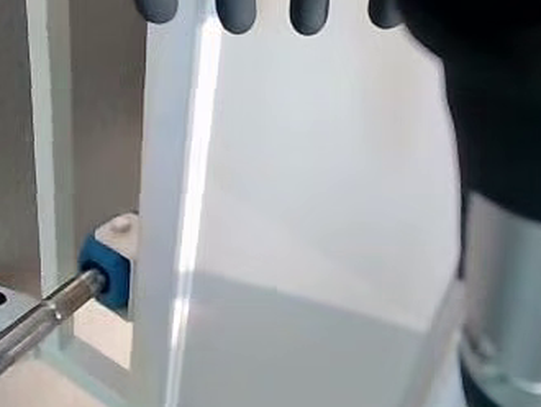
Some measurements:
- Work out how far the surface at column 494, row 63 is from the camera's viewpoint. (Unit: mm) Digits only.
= 52
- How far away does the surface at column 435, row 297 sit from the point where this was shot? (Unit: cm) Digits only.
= 17.1
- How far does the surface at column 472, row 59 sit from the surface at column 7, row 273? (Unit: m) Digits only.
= 0.782
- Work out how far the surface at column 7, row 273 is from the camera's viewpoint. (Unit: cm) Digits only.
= 72.7
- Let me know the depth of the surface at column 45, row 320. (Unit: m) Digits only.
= 0.304
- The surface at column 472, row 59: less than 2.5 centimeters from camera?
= No
